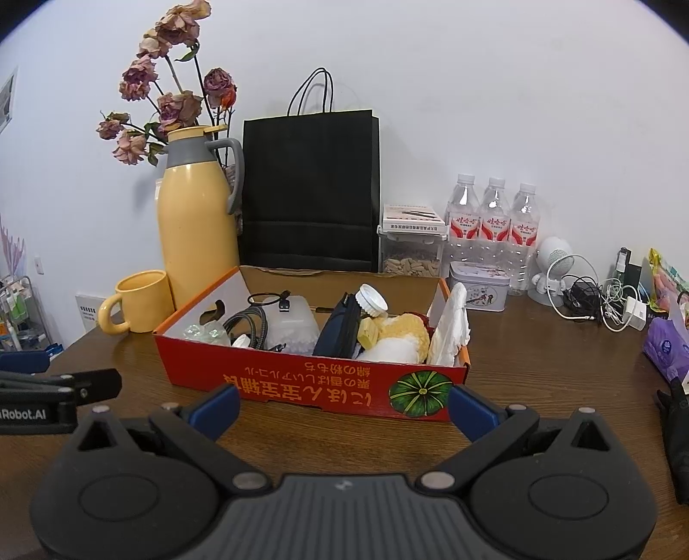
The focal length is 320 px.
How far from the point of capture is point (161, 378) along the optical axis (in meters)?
0.35

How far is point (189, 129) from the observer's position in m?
0.40

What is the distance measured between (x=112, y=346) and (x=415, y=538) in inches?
21.01

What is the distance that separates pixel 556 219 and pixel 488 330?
0.32 m

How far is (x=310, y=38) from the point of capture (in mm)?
490

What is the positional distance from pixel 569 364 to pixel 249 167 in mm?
637

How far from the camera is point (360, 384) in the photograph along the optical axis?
0.945ft

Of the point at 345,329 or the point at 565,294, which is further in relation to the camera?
the point at 565,294

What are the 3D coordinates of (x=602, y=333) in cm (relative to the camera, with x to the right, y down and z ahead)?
(47.1, 4.2, 44.6)

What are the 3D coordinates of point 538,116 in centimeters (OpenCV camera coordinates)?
(38.5, -38.7, 46.6)

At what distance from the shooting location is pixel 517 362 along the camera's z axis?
0.39 metres

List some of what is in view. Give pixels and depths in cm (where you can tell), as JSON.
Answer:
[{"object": "white-capped bottle", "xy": [373, 297], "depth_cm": 37.8}, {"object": "red cardboard box", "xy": [310, 384], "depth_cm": 29.7}, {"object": "purple tissue pack", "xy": [668, 349]}]

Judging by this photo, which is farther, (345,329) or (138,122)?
(138,122)

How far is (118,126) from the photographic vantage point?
48.4 centimetres

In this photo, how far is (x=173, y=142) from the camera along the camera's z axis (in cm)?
41.5

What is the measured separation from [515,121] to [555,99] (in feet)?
0.38

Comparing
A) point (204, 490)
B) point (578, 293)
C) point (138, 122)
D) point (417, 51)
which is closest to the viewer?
point (204, 490)

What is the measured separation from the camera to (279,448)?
0.27m
